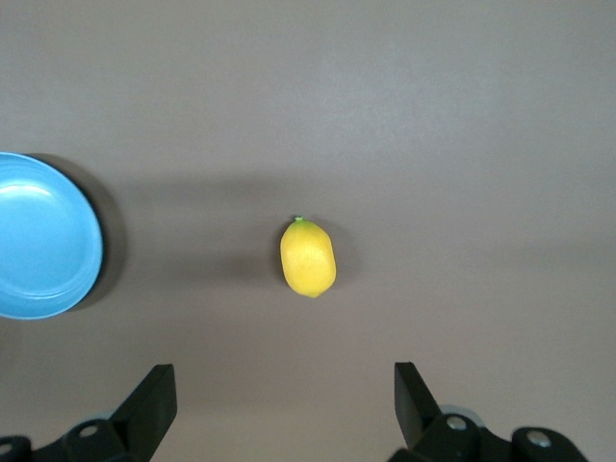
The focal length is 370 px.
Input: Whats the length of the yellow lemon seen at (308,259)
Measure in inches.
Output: approx. 4 in
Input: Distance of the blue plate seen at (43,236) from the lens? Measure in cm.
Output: approx. 44 cm
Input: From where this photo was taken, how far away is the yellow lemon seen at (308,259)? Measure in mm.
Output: approx. 400 mm
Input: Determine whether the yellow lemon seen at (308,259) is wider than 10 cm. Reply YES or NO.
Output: NO
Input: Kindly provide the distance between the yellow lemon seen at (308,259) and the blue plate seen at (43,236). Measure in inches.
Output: approx. 13 in
